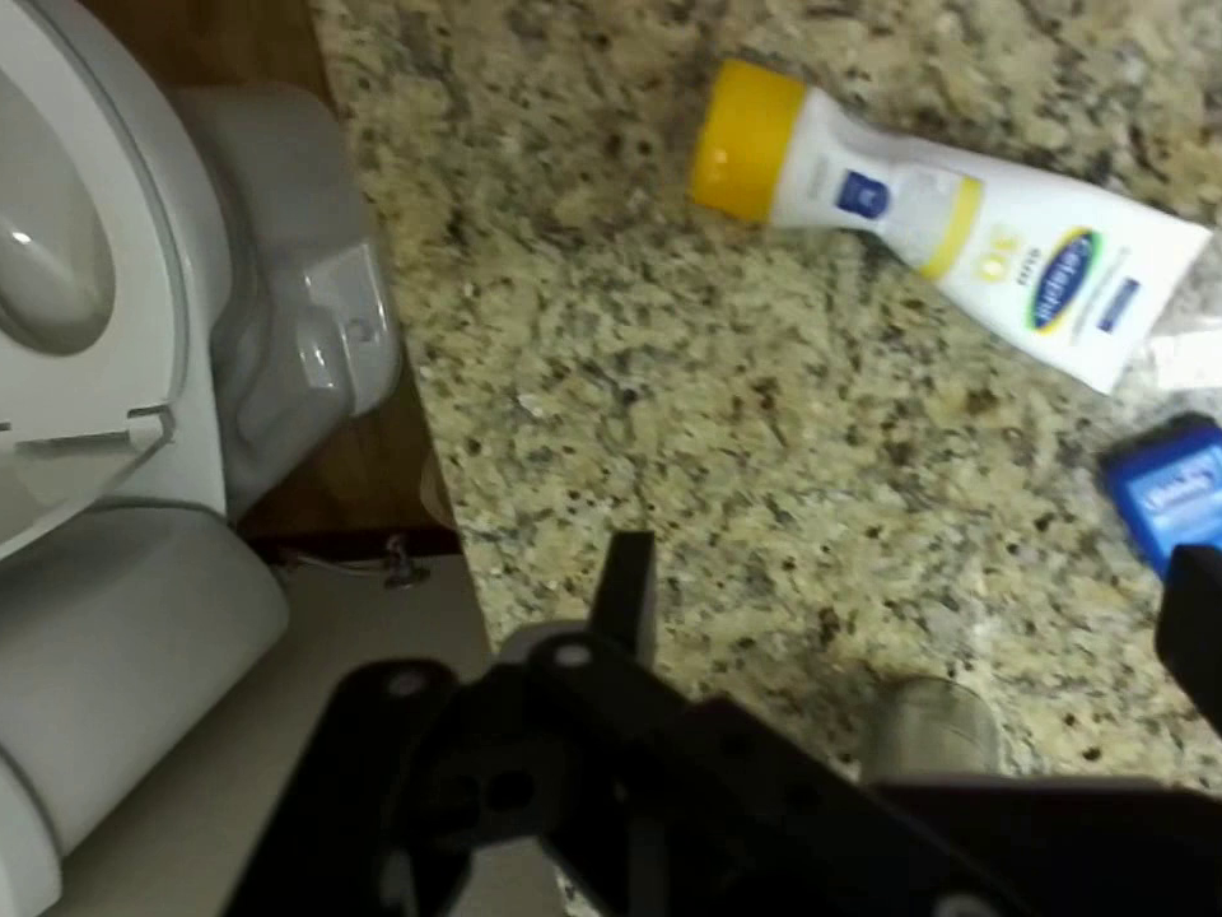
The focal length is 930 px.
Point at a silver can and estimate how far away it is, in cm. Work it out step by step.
Position in the image: (932, 731)
Endpoints: (868, 730), (997, 727)
Size in pixels = sqrt((997 - 868)^2 + (730 - 727)^2) = 129 px
True size ≈ 5.0 cm
Depth = focal length * true size / size in pixels = 930 * 5.0 / 129 = 36.0 cm
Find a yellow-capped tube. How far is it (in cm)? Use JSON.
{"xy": [964, 217], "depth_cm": 28.5}
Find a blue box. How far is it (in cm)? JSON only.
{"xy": [1192, 497], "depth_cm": 31.4}
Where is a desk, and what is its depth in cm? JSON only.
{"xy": [746, 471], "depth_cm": 36.9}
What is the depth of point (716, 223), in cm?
34.0
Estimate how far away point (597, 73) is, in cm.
33.3
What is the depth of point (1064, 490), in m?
0.34
